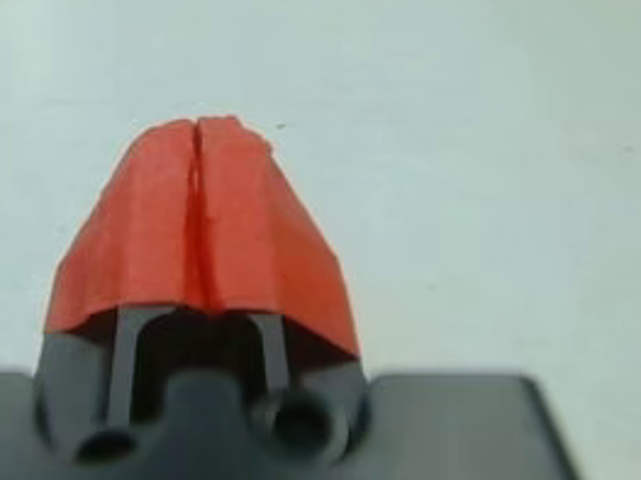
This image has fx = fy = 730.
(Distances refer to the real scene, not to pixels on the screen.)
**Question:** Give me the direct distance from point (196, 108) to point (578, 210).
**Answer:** 134 mm

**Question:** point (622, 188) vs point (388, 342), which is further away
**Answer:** Point (622, 188)

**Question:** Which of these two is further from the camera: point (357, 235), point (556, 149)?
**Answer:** Point (556, 149)

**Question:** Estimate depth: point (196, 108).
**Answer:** 271 mm

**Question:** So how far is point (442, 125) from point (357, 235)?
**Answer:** 76 mm

